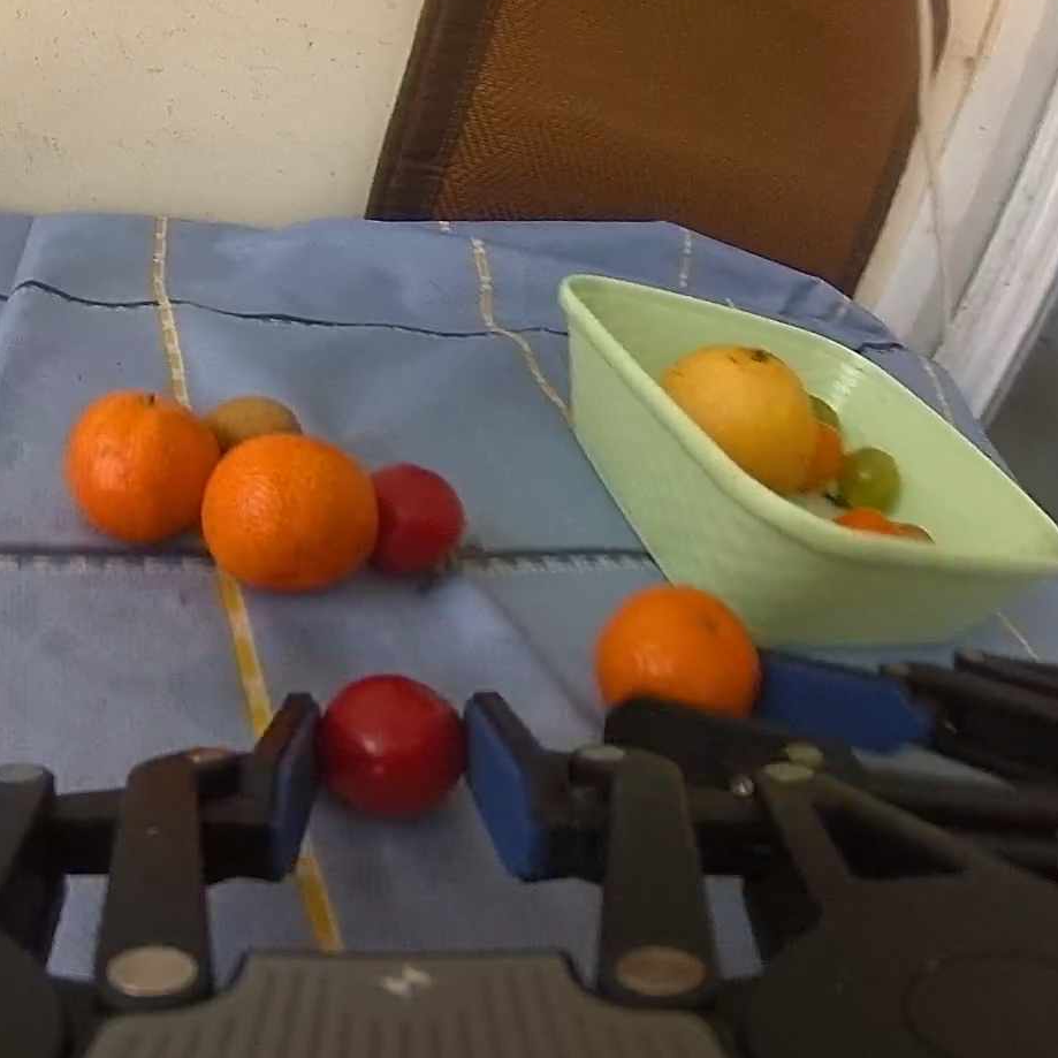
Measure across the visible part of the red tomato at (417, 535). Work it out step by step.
True span ≈ 2.8 cm
Endpoints: (416, 574), (419, 466)
Apparent span = √((419 - 416)² + (574 - 466)²) = 108 px
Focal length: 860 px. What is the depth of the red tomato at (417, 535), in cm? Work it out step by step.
Distance = focal length × true span / apparent span = 860 × 2.8 / 108 = 22.3 cm
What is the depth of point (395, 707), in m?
0.14
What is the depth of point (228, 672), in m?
0.18
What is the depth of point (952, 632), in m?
0.25
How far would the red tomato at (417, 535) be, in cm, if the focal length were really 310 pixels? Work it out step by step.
Distance = focal length × true span / apparent span = 310 × 2.8 / 108 = 8.0 cm
